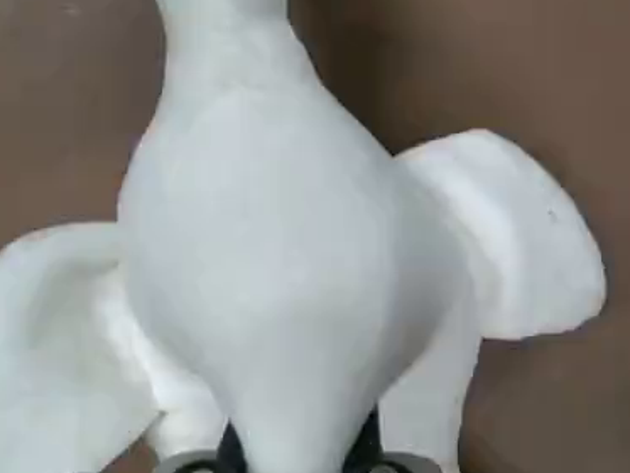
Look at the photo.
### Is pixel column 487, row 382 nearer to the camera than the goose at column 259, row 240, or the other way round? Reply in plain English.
The nearer one is the goose at column 259, row 240.

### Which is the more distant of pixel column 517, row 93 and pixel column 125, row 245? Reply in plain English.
Pixel column 517, row 93 sits farther back.

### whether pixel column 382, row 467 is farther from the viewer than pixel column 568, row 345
no

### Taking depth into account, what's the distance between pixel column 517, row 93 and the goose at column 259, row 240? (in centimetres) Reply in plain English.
That's roughly 12.6 centimetres.

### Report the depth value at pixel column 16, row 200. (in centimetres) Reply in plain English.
Its depth is about 23.4 centimetres.

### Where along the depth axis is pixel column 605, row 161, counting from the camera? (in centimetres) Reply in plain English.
The camera is 21.5 centimetres from pixel column 605, row 161.

